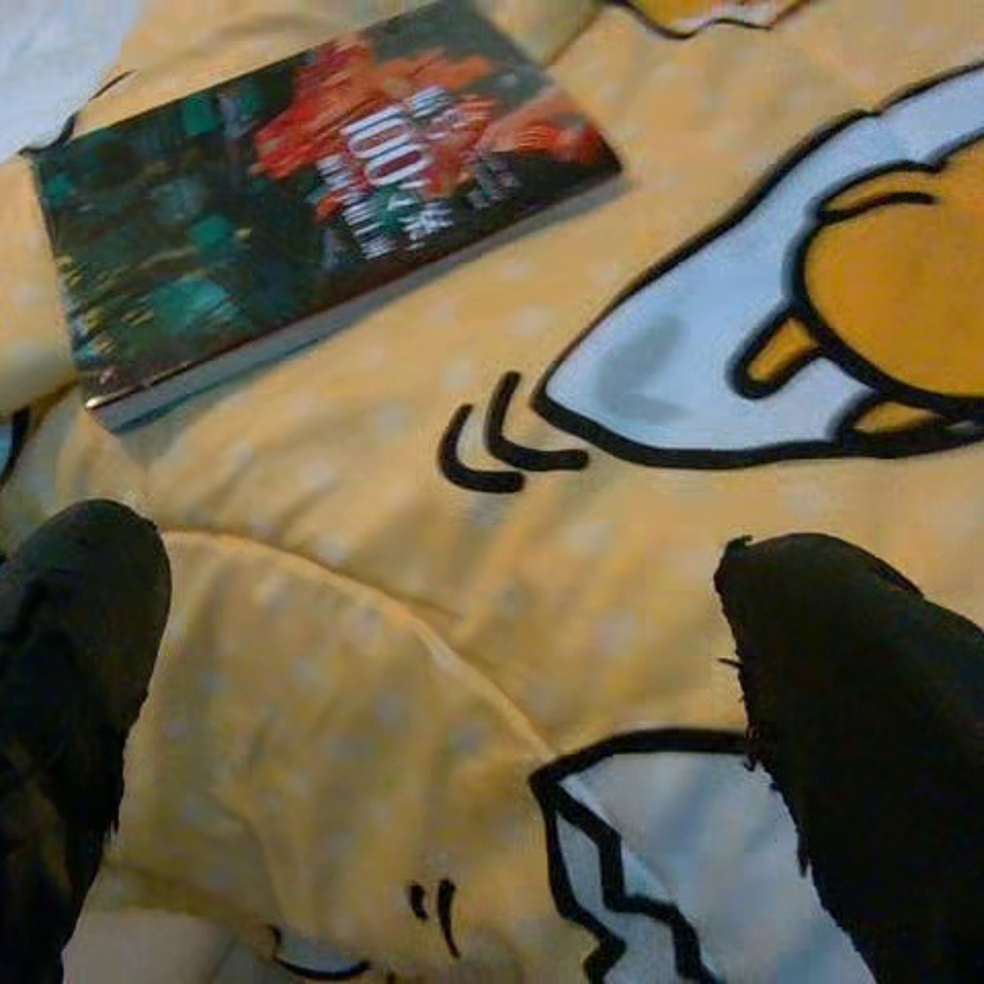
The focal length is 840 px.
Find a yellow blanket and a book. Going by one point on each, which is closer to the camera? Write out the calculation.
Yellow blanket: at (449, 523), depth ≈ 23.5 cm
Book: at (216, 220), depth ≈ 31.0 cm
Comparison: 23.5 < 31.0
Closer: yellow blanket
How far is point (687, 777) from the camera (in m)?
0.19
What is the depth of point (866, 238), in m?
0.23
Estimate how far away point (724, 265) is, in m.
0.24
